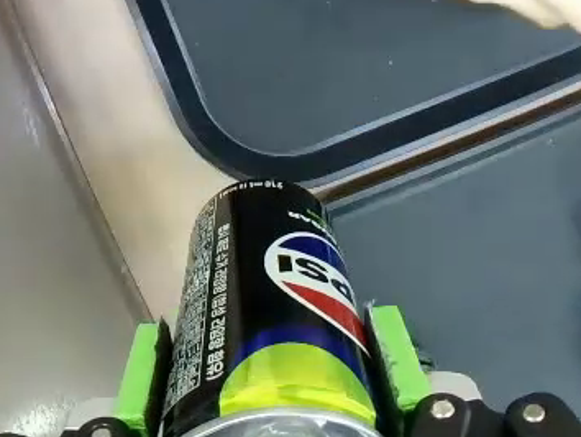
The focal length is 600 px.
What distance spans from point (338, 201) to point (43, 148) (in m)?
0.152

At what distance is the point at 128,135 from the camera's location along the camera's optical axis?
0.281 metres

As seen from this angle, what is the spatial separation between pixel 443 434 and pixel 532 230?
255 mm

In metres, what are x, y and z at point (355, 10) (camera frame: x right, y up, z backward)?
(0.033, 0.099, -0.273)

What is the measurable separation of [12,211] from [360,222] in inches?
7.18

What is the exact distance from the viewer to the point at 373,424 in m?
0.119

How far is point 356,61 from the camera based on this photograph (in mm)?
282

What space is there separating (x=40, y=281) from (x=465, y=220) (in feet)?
0.771

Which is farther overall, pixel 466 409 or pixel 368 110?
pixel 368 110

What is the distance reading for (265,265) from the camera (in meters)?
0.158

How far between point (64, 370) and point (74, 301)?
4.8cm

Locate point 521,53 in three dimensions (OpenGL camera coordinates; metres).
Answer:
(0.124, 0.085, -0.293)

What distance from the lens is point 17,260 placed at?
29.3cm

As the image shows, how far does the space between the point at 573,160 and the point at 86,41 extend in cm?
27.4

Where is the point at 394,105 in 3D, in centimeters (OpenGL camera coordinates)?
(5.3, 5.6, -29.3)

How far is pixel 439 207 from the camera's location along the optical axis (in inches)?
12.52

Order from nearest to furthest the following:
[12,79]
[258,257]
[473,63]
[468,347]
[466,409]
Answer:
[466,409]
[258,257]
[12,79]
[473,63]
[468,347]

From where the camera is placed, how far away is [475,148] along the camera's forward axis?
309mm

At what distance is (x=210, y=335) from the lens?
0.138 m

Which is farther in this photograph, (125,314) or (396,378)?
(125,314)

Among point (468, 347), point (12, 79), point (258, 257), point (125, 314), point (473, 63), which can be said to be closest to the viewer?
point (258, 257)

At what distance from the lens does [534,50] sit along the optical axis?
29.3 centimetres

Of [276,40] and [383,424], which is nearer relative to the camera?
[383,424]
